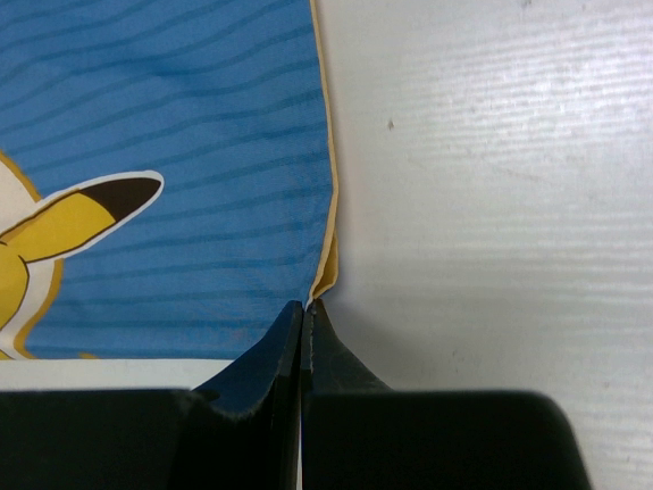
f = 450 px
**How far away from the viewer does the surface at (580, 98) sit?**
13.9 cm.

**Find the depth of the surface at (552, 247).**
14.4 cm.

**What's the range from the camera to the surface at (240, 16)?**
16.8 cm.

